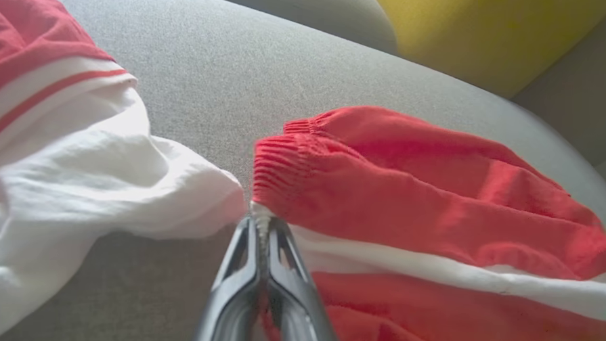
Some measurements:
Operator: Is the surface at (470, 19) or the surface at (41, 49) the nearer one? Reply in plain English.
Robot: Checking the surface at (470, 19) against the surface at (41, 49), the one with less depth is the surface at (41, 49).
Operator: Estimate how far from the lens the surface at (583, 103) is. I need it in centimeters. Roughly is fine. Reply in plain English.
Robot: In this image, the depth of the surface at (583, 103) is roughly 71 cm.
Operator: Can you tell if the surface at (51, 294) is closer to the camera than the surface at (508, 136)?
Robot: yes
